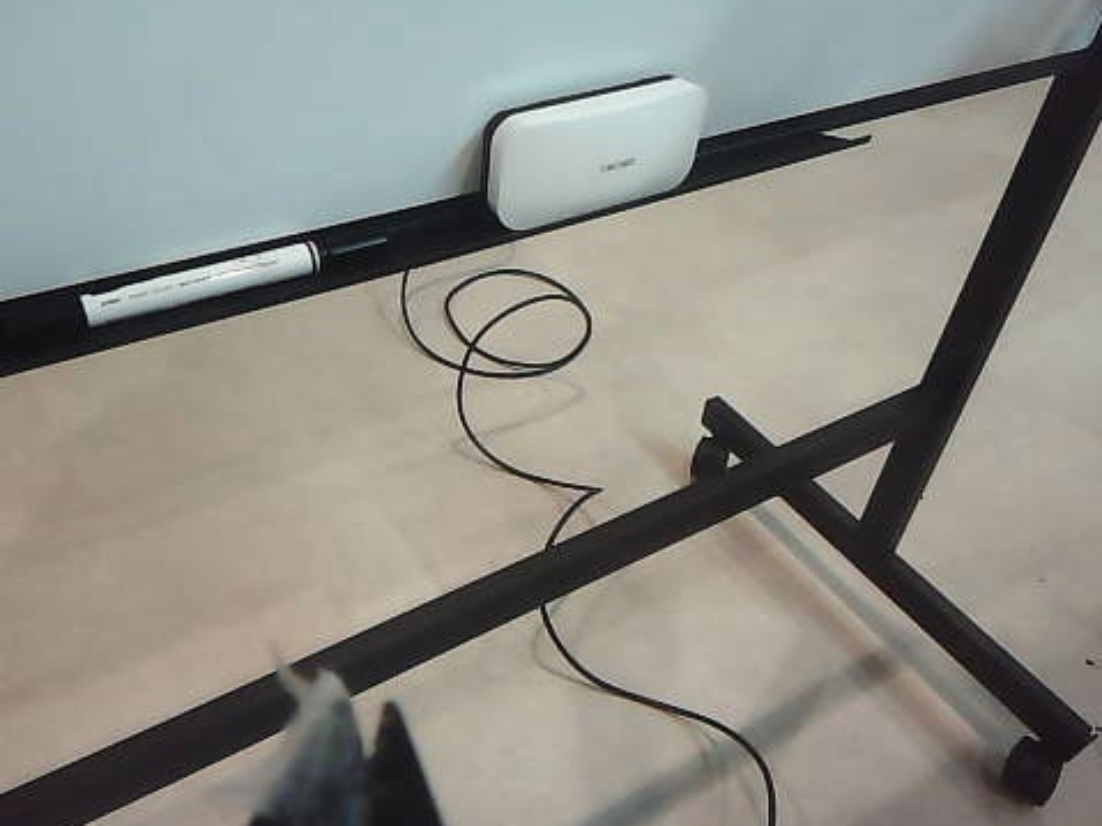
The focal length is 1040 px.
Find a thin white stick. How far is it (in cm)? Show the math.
Position in the image: (201, 281)
Edges: (85, 312), (318, 255)
Size in the image = √((318 − 85)² + (312 − 255)²) = 240 px
Actual size ≈ 10.7 cm
Distance = focal length × actual size ÷ size in the image = 1040 × 10.7 ÷ 240 = 46.4 cm
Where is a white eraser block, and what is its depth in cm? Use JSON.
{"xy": [597, 150], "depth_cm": 53.4}
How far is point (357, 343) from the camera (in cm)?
153.6
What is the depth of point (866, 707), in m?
1.097
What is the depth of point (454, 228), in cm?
53.2
